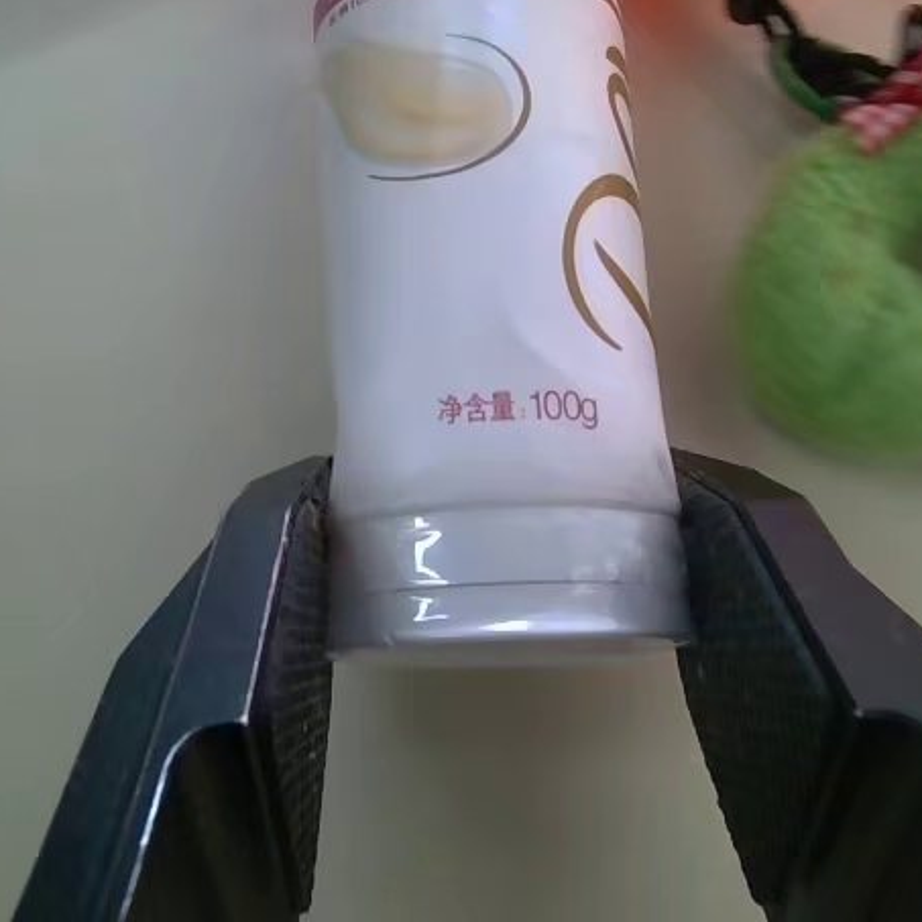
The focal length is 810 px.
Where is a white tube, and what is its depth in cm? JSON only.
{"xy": [503, 495], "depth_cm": 7.8}
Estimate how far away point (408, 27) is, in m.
0.098
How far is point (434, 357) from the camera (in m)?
0.085
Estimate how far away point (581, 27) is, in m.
0.101
